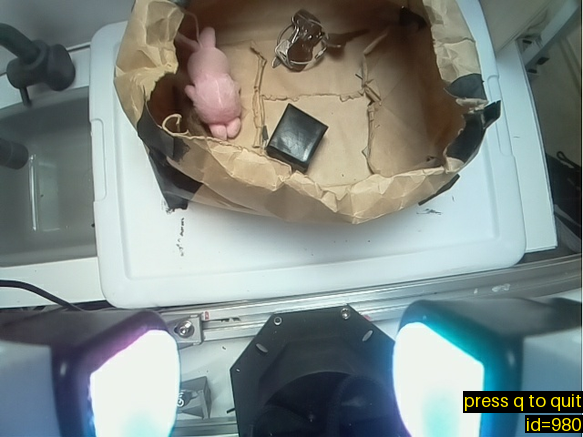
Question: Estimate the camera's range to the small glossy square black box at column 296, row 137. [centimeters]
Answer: 27.2 centimeters

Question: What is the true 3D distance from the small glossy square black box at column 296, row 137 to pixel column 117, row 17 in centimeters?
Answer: 24.5 centimeters

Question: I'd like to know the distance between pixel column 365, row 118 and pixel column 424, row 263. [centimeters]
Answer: 15.0 centimeters

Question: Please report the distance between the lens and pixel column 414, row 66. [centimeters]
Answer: 28.5 centimeters

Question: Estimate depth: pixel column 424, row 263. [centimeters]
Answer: 28.1 centimeters

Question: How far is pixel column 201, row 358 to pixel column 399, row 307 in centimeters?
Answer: 19.5 centimeters

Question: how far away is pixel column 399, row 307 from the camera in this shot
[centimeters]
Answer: 28.0 centimeters

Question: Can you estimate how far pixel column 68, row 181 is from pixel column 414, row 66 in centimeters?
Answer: 37.6 centimeters

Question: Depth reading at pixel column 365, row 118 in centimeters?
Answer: 29.0 centimeters

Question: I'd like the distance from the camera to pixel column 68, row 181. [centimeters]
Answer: 31.0 centimeters

